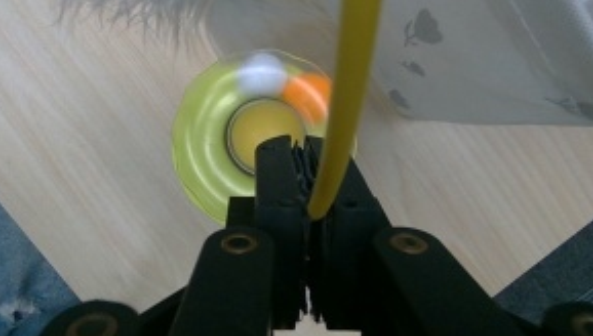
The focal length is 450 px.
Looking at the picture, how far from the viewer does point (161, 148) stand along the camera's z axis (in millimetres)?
327

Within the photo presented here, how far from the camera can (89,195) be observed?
32.3 centimetres

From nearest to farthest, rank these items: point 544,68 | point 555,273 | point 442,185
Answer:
point 544,68
point 442,185
point 555,273

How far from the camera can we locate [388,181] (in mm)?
358

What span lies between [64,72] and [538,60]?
0.29 m

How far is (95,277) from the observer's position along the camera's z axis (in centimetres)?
33.1

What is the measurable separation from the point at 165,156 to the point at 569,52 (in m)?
0.26

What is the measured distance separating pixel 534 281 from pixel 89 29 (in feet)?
3.71

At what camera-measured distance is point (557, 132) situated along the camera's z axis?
0.38 metres

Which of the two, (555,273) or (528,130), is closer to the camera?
(528,130)

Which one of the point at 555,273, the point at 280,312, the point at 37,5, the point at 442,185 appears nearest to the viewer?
the point at 280,312

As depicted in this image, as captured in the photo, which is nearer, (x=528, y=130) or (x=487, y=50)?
(x=487, y=50)

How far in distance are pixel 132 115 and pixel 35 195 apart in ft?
0.31

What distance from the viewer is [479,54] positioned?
0.20 m

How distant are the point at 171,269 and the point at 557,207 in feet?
1.03

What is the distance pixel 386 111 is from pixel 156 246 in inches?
8.07

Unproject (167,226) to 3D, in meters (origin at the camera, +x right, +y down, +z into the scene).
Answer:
(-0.099, 0.044, 0.335)

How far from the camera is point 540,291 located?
1118mm

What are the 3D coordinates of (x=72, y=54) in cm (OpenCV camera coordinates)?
(-16.3, -8.3, 30.8)

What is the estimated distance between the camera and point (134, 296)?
1.110ft

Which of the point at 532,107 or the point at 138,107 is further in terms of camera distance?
the point at 138,107

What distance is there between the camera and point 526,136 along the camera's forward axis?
1.219 feet

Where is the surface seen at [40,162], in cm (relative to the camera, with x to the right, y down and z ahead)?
(-19.0, -0.4, 31.4)
